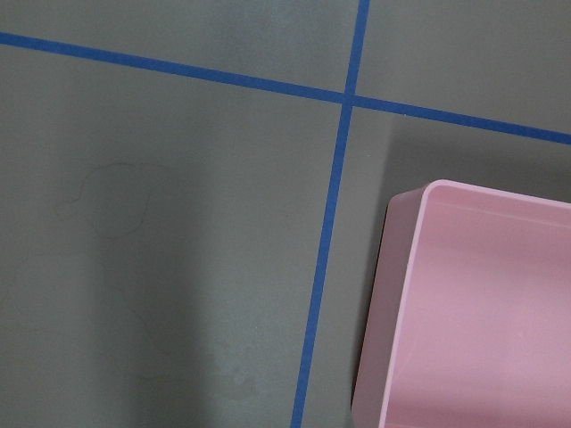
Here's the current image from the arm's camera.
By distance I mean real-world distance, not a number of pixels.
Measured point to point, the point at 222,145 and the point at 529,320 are 347 mm apart.
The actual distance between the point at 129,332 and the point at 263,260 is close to 141 mm.
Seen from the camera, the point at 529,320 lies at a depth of 409 mm.
